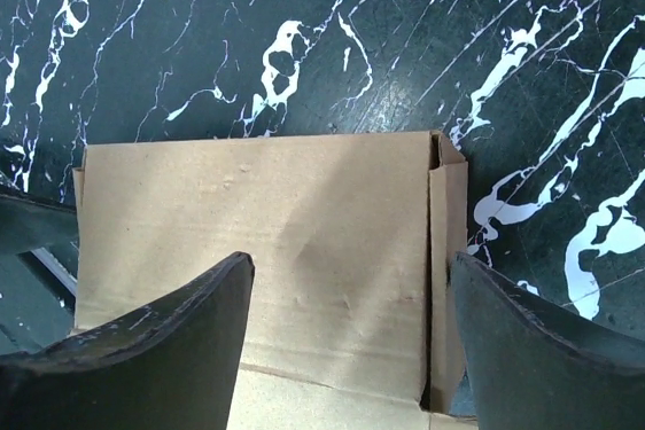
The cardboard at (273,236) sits 3.8 centimeters from the gripper's fingertips.
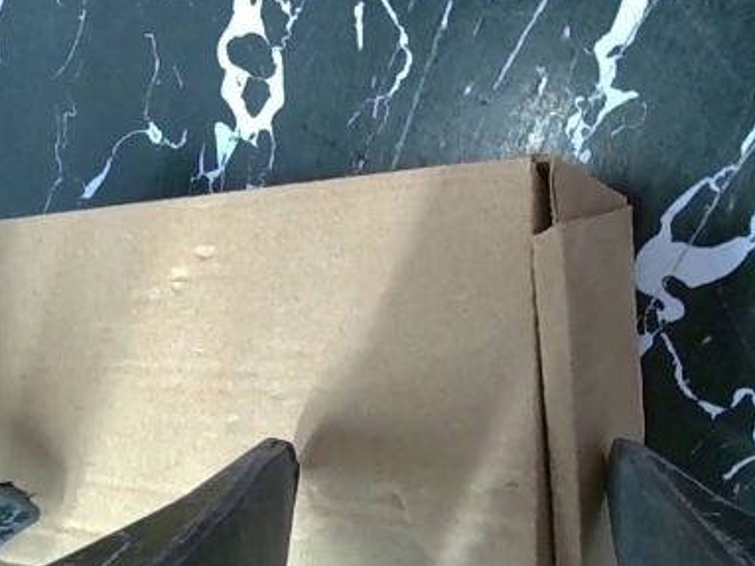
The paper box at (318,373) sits 3.1 centimeters from the gripper's fingertips.
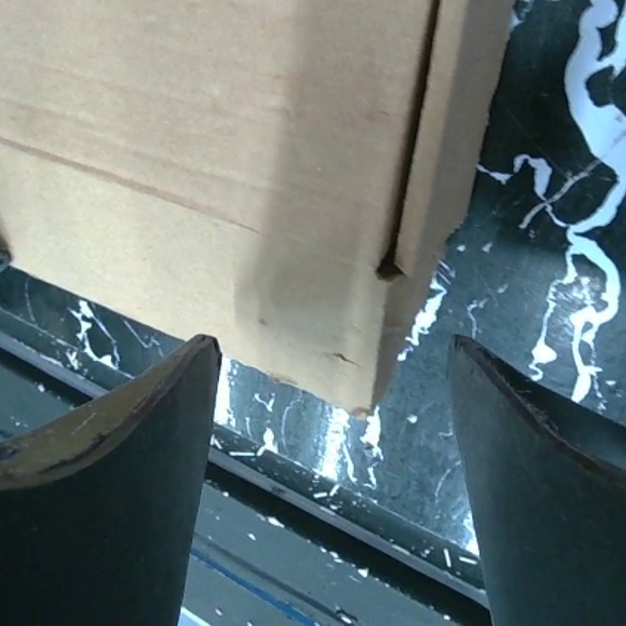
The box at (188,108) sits 7.0 centimeters from the gripper's fingertips.
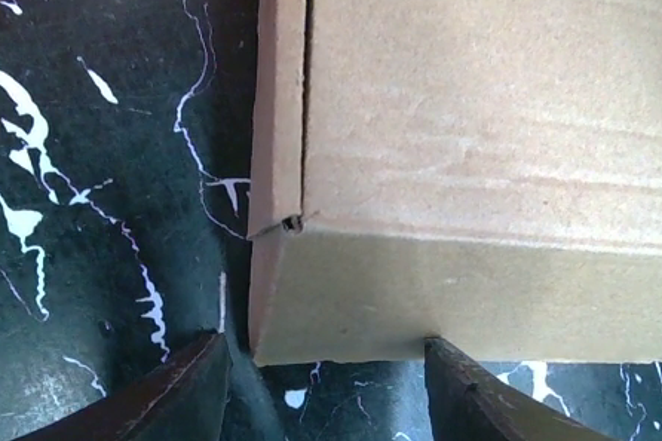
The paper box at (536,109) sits 7.6 centimeters from the gripper's fingertips.
